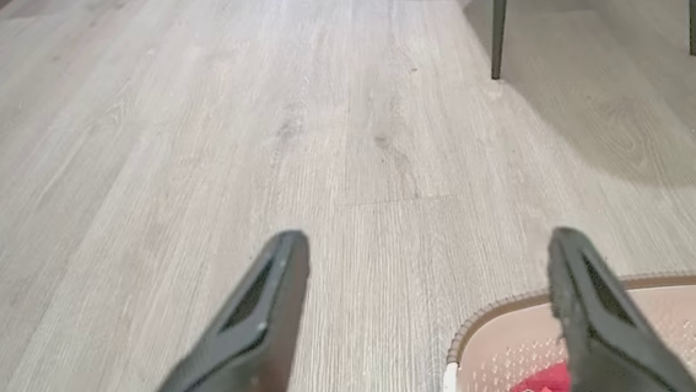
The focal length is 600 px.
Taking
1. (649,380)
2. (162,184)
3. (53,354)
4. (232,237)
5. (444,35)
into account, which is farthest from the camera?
(444,35)

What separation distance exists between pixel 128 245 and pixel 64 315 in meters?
0.125

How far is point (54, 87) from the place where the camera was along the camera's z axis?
4.308 ft

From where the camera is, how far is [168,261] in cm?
84.5

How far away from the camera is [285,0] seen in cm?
150.4

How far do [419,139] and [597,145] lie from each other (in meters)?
0.282

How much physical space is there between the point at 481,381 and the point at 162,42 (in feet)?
3.821

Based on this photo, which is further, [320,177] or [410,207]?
[320,177]

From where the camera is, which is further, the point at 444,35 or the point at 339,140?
the point at 444,35

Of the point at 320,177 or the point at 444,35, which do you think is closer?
the point at 320,177

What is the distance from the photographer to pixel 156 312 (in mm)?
779

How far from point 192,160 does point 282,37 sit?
0.449 metres

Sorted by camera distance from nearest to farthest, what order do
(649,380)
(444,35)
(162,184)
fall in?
1. (649,380)
2. (162,184)
3. (444,35)

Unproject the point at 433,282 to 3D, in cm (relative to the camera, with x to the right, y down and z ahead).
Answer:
(10.5, 10.4, 73.1)

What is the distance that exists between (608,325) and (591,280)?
0.011m

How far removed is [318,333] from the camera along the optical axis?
702 millimetres

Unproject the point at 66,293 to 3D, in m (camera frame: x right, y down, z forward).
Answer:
(-0.357, 0.123, 0.835)

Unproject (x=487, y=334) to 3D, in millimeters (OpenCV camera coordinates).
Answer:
(117, 116, 495)

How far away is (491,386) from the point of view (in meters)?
0.521

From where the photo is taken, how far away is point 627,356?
0.072 meters

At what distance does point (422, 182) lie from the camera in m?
0.880

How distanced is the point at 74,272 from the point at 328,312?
37.1 centimetres

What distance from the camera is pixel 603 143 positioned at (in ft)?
2.871
